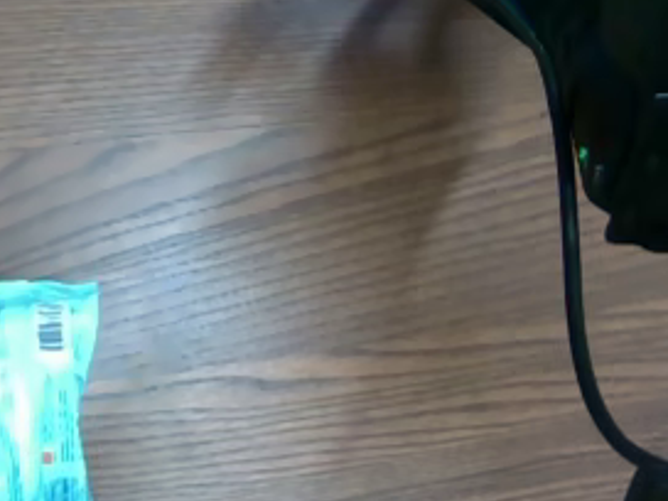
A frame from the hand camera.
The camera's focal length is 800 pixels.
I want to know how far pixel <45, 318> is from pixel <664, 332>.
1) 83.3 centimetres
2) 53.6 centimetres
3) 34.4 centimetres
4) 129.6 centimetres

3

Distance of pixel <656, 222> from the lens?
1) 27.2 centimetres
2) 15.7 centimetres

1

So how far away from us is pixel <45, 318> in this picture?
1) 16.5 centimetres
2) 77.9 centimetres
3) 35.8 centimetres

3

How far are pixel <180, 413> and pixel <151, 175> from each other?
1) 6.3 centimetres
2) 3.3 centimetres
3) 23.0 centimetres
4) 12.1 centimetres

4

How far is pixel <656, 222> to pixel <264, 453>?
1) 21.5 centimetres
2) 38.4 centimetres

1

Find the depth of pixel <180, 413>.
1) 38.7 centimetres
2) 320.8 centimetres
3) 78.3 centimetres
4) 158.5 centimetres

1

Which object lies further away from the lens, pixel <151, 175> or pixel <664, 332>?
1) pixel <151, 175>
2) pixel <664, 332>

2

Need depth of pixel <379, 244> from the camera.
1) 72.7 centimetres
2) 43.9 centimetres

2

